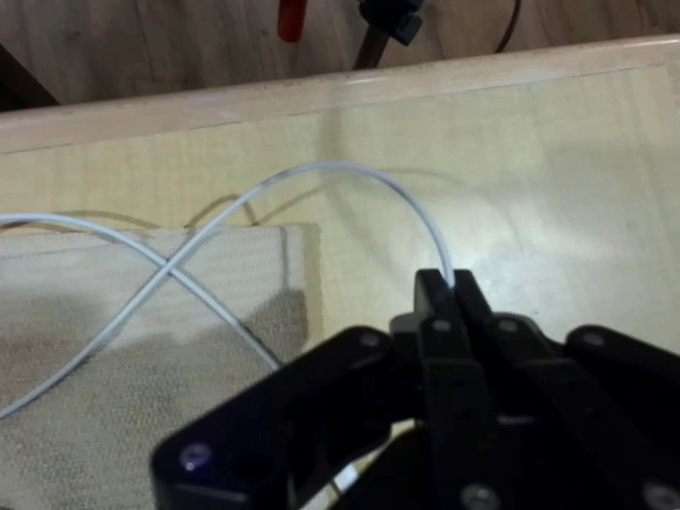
the tabletop seen at (x=592, y=156)/the folded cloth seen at (x=40, y=312) closer to camera: folded cloth
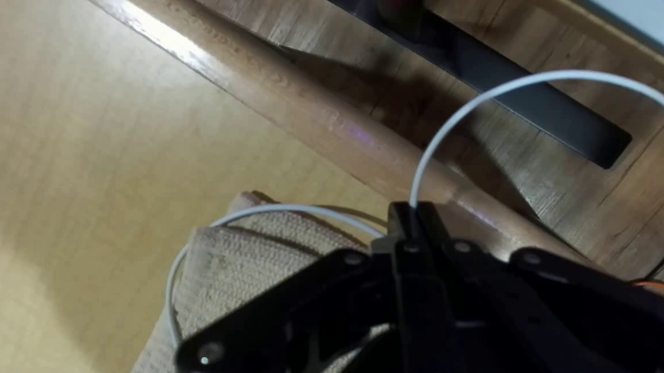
the point at (x=397, y=231)/the point at (x=329, y=151) closer to camera: point at (x=397, y=231)
